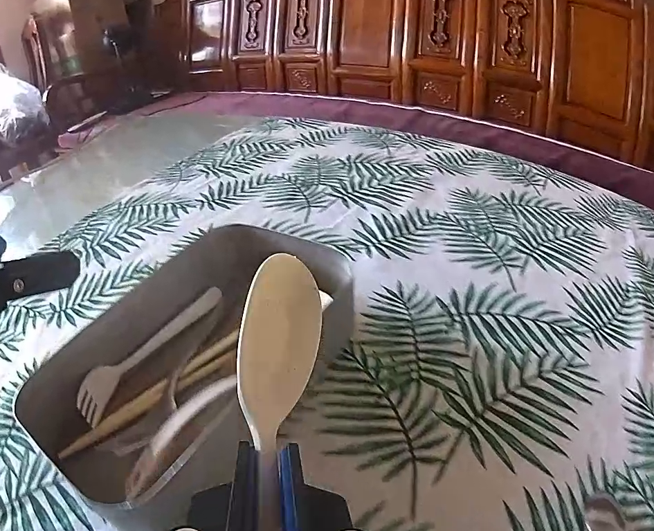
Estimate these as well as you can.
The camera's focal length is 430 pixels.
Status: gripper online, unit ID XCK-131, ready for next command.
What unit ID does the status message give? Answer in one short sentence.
The unit ID is XCK-131.
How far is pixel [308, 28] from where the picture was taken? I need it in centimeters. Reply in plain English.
Pixel [308, 28] sits about 132.4 cm away.
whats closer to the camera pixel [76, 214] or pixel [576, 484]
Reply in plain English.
Pixel [576, 484], it seems.
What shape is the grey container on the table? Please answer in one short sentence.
The grey container is roughly rectangular with rounded corners.
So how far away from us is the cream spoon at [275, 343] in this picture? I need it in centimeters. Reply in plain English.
About 14.1 cm.
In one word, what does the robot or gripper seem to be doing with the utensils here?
Sorting
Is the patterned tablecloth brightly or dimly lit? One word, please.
Brightly
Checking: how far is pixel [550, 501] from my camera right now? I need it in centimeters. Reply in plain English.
Roughly 18.3 cm from the viewpoint.
